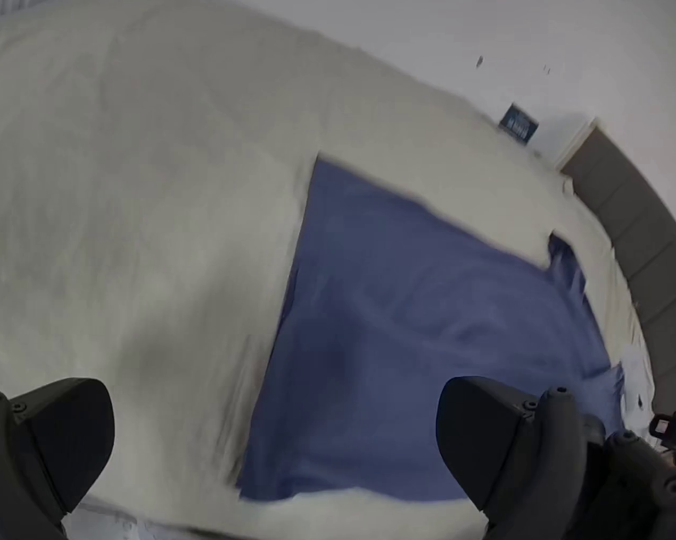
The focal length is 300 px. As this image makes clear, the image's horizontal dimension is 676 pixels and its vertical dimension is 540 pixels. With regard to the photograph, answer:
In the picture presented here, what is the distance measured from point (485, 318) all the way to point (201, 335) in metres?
0.314

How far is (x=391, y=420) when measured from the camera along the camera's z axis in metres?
0.233

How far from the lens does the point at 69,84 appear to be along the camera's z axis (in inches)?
9.13

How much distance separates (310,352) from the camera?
0.754ft

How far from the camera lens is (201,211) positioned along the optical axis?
0.244 m

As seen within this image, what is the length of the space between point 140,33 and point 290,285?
22.49 inches

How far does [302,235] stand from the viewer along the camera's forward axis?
0.282 m

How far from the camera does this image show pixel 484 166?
620 millimetres

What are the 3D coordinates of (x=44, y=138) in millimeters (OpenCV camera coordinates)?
(-302, -133, 188)

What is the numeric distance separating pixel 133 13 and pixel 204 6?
10.18 inches

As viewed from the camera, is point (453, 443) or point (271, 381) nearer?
point (453, 443)

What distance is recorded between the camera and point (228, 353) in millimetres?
199

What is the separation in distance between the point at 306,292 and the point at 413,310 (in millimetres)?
114

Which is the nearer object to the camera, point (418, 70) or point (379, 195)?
point (379, 195)

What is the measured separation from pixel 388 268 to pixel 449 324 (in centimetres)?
9.1

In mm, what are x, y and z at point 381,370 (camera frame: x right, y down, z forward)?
(39, 86, 251)

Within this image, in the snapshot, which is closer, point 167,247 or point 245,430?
point 245,430

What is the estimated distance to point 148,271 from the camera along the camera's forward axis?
19.5cm

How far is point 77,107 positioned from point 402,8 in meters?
1.070

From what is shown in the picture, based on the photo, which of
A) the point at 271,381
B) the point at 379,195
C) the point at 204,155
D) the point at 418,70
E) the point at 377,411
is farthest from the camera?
the point at 418,70

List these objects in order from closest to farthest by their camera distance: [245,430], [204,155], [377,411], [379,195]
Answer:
[245,430] → [377,411] → [204,155] → [379,195]

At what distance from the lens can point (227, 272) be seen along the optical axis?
228mm

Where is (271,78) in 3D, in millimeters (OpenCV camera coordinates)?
(-101, -321, 427)
